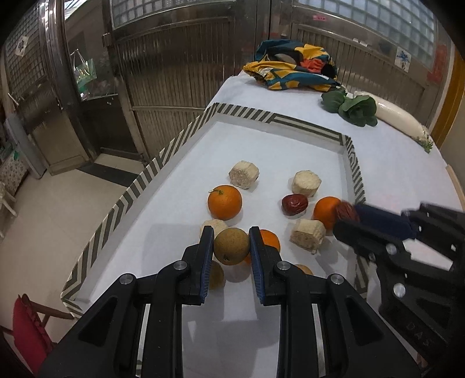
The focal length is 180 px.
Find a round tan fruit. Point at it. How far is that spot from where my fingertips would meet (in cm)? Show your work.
Where the fingertips would meet: at (229, 236), depth ≈ 13.1 cm
Round tan fruit: at (231, 246), depth ≈ 10.5 cm
Ahead = object depth − fingertip depth = 10.5 − 13.1 = -2.6 cm
Right of the fingertips ≈ 0.1 cm
Down from the fingertips ≈ -0.1 cm
Total distance = √(ahead² + right² + down²) = √((-2.6)² + 0.1² + (-0.1)²) = 2.6 cm
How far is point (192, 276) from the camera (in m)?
0.075
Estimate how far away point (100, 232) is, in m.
0.124
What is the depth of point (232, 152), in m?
0.238
